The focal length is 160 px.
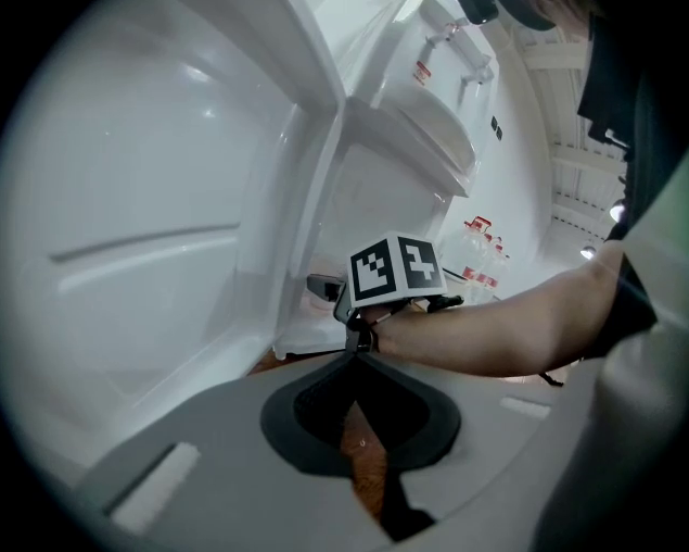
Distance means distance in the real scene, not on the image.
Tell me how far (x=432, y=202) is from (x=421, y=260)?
23.0cm

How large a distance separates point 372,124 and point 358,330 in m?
0.263

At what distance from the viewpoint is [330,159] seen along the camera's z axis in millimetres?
168

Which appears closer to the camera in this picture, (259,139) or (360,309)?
(259,139)

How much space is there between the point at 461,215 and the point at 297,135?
3.871ft

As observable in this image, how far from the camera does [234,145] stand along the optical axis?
8.8 cm

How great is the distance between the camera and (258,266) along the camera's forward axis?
0.578ft

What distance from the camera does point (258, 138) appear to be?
0.339ft

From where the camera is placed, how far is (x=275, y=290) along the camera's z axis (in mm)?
204

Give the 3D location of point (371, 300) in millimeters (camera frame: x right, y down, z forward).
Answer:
(26, 24, 154)

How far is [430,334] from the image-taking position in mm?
147

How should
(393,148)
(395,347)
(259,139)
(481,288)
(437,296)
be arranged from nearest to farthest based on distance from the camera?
(259,139)
(437,296)
(395,347)
(393,148)
(481,288)

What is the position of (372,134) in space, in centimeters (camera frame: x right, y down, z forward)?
(3.7, -19.2, 17.8)

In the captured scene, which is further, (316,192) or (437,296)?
(316,192)

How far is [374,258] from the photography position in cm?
15.8

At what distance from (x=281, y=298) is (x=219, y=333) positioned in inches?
3.47

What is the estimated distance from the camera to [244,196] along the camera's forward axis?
0.123 meters

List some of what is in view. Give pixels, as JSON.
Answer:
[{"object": "open door", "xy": [138, 247]}]
